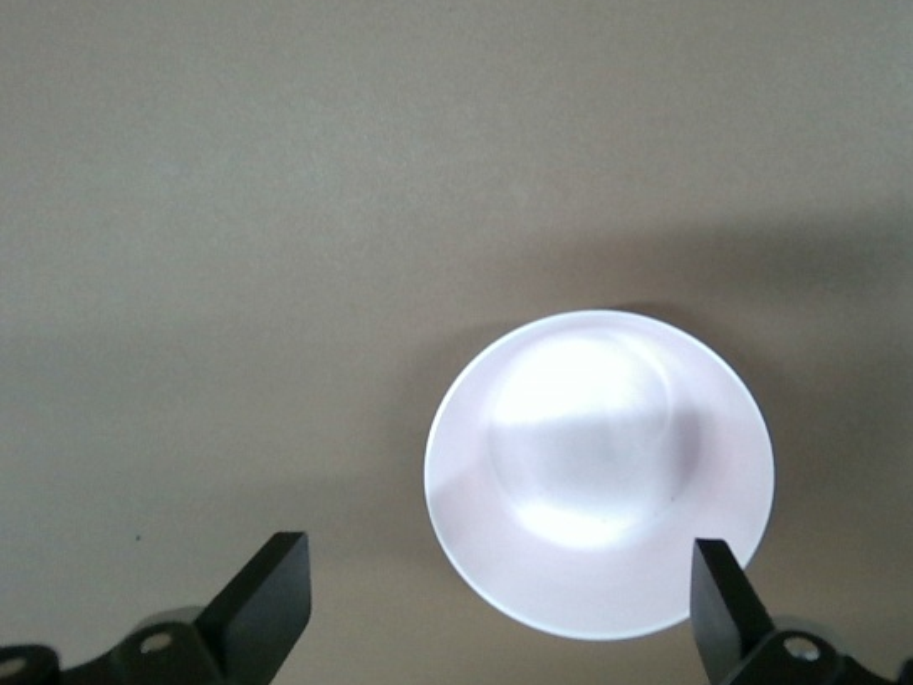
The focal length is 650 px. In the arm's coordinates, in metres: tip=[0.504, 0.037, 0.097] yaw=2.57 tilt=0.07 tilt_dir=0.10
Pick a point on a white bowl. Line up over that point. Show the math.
White bowl: pixel (598, 440)
Going straight down, the gripper lands at: (530, 450)
Error right in the picture ~ 0.028 m
Error up in the picture ~ 0.003 m
Picture right, in the arm's axes = (cos(yaw), sin(yaw)) = (cos(2.57), sin(2.57)) = (-0.841, 0.541)
Picture up, in the arm's axes = (-sin(yaw), cos(yaw)) = (-0.541, -0.841)
Move = error right * picture right + error up * picture up = 0.028 * (-0.841, 0.541) + 0.003 * (-0.541, -0.841) = (-0.025, 0.013) m
Goal = tip + move = (0.504, 0.037) + (-0.025, 0.013) = (0.479, 0.050) m
Distance to move = sqrt((-0.025)**2 + 0.013**2) = 0.028 m
Already lined up (within 0.02 m)? 0.028 >= 0.02, so no
